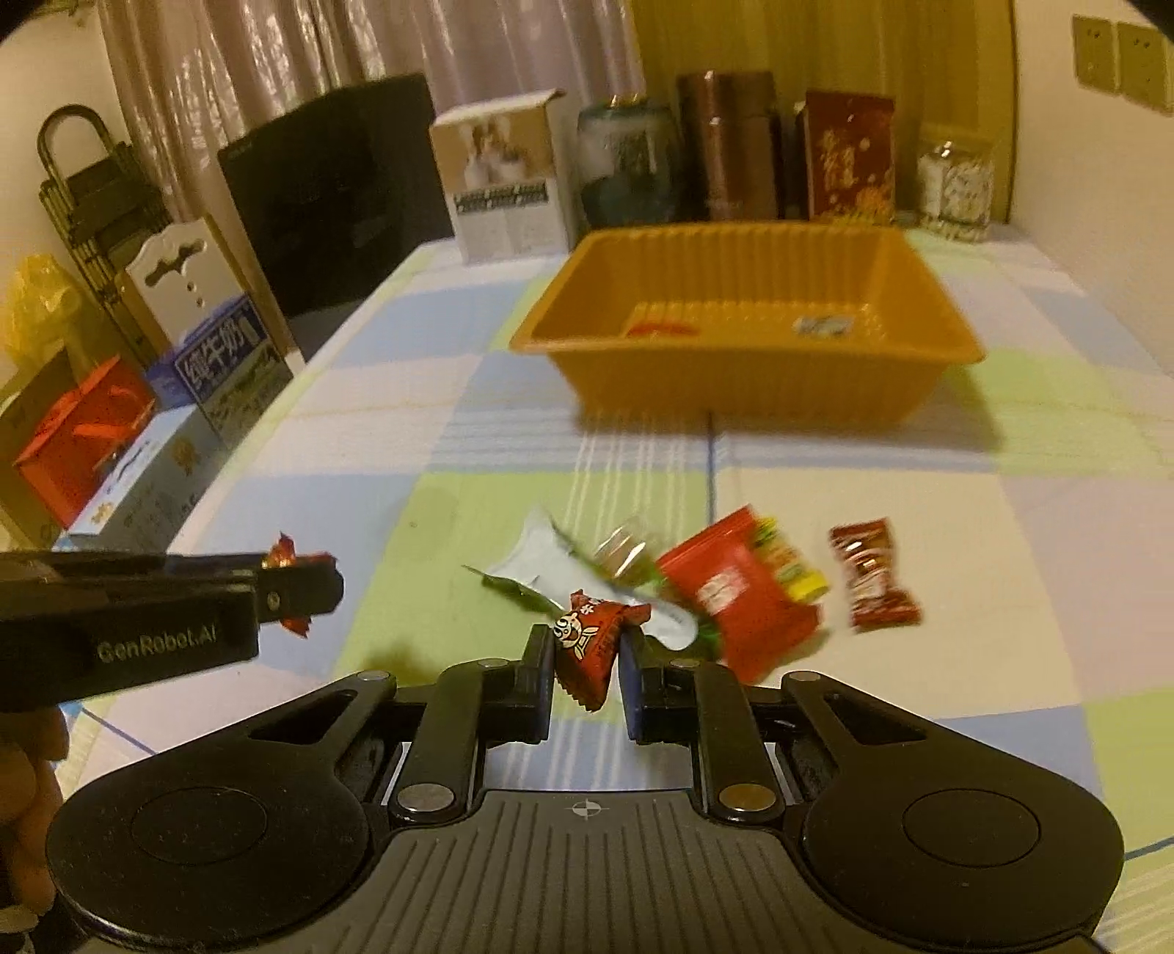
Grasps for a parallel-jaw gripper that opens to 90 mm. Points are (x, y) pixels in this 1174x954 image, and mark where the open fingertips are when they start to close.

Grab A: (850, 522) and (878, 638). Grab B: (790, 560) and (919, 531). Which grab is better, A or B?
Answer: A

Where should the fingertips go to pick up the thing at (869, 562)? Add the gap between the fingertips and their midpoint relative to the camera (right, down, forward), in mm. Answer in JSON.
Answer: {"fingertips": [[829, 520], [883, 654]], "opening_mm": 76, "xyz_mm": [121, 33, 225]}

